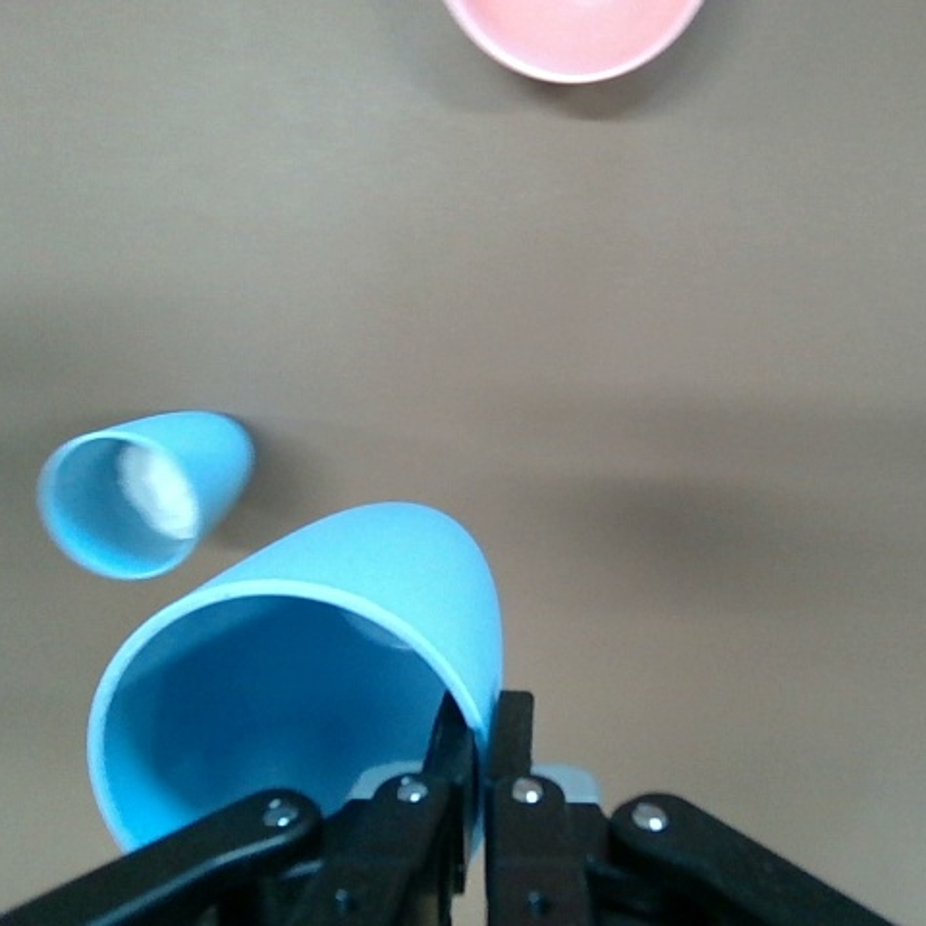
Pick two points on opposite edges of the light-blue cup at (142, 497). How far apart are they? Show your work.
True size ~ 11.2 cm
Edge pixels: (46, 527), (251, 465)
Size in the image = sqrt((251 - 46)**2 + (527 - 465)**2) = 214 px
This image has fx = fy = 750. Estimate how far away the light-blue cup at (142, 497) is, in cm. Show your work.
Distance = focal length * true size / size in the image = 750 * 11.2 / 214 = 39.3 cm
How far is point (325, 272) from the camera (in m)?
0.439
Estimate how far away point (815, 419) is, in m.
0.460
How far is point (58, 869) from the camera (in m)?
0.567
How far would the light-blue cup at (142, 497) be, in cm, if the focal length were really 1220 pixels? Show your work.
Distance = focal length * true size / size in the image = 1220 * 11.2 / 214 = 63.9 cm
